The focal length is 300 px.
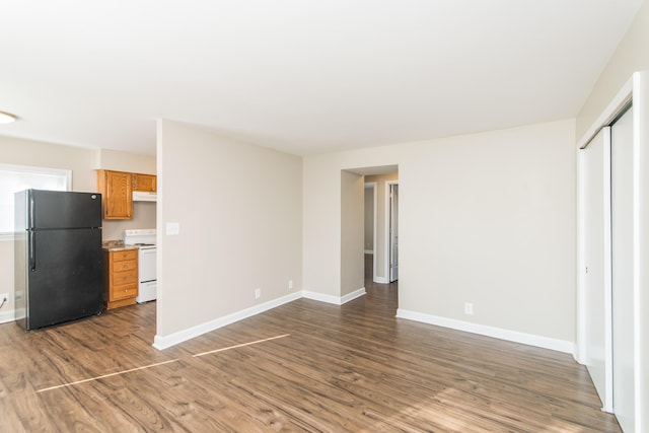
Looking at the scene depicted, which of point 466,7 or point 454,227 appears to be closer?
point 466,7

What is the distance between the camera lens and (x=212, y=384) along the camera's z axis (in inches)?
98.8

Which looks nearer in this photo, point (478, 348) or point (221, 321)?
point (478, 348)

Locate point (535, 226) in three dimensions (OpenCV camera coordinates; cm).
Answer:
(232, 11, 330)

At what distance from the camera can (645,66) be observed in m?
1.39

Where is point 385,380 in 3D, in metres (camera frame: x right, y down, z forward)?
(0.52, 1.40, 2.57)

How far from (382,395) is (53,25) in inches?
125

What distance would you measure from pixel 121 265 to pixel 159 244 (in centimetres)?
198

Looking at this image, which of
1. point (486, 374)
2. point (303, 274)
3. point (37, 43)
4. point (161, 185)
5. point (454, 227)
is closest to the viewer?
point (37, 43)

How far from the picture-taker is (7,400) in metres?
2.28

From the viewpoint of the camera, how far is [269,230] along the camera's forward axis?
15.0ft

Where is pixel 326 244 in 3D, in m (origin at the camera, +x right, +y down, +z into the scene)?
(0.03, 0.47, 4.95)

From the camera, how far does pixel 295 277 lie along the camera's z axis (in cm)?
506

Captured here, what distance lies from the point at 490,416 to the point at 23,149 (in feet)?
19.7

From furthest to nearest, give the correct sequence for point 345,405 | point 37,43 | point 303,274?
1. point 303,274
2. point 345,405
3. point 37,43

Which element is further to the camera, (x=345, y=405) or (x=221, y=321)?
(x=221, y=321)

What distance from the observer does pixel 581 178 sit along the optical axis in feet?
9.13

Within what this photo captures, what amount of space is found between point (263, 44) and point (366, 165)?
2.94 m

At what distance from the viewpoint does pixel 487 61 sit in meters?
1.96

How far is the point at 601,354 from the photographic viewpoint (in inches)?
89.2

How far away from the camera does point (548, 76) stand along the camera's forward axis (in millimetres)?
2182

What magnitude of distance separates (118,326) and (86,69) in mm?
3122

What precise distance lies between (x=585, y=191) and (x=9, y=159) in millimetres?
6598
